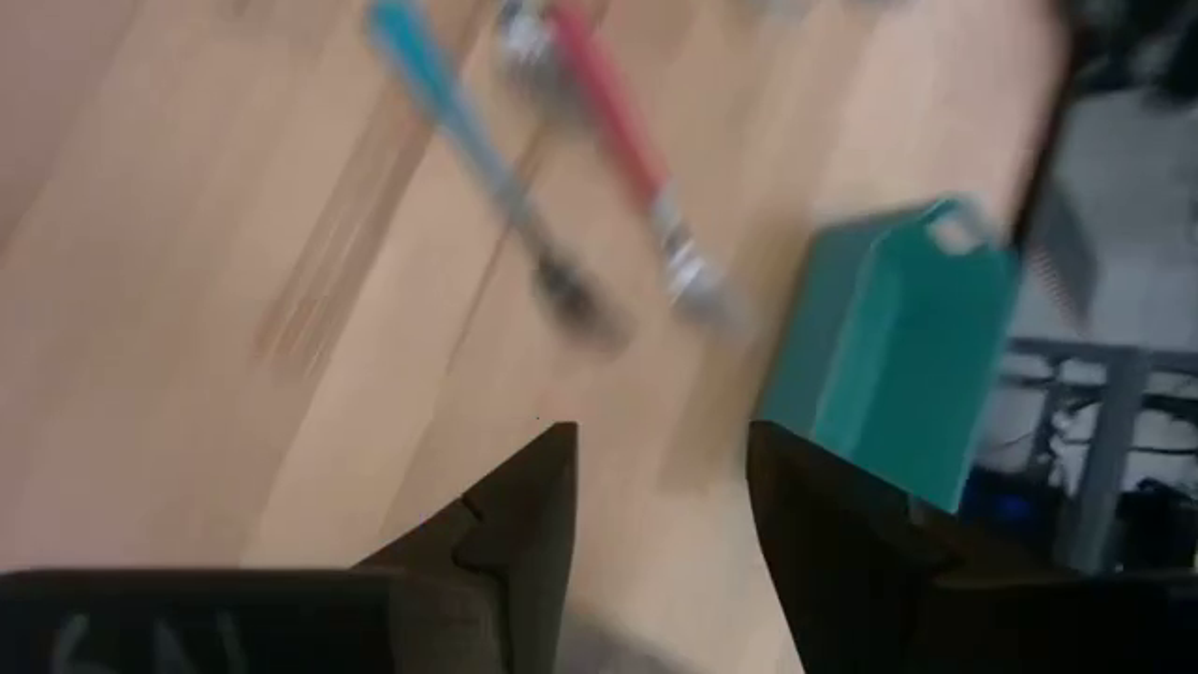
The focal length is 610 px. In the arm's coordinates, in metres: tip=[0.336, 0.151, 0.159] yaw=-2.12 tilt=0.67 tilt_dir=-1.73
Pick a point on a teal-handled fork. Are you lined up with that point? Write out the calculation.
Teal-handled fork: at (401, 34)
Going straight down, the gripper lands at: (393, 345)
Gap right in the image ≈ 0.006 m
Gap up in the image ≈ 0.115 m
Image right, in the arm's axes = (cos(yaw), sin(yaw)) = (cos(-2.12), sin(-2.12)) = (-0.522, -0.853)
Image up, in the arm's axes = (-sin(yaw), cos(yaw)) = (0.853, -0.522)
Move = gap right × image right + gap up × image up = 0.006 × (-0.522, -0.853) + 0.115 × (0.853, -0.522) = (0.095, -0.065) m
Goal = tip + move = (0.336, 0.151) + (0.095, -0.065) = (0.431, 0.086) m
Length of the move = √(0.095² + (-0.065)²) = 0.115 m
Lined up (within 0.02 m)? 0.115 ≥ 0.02, so no
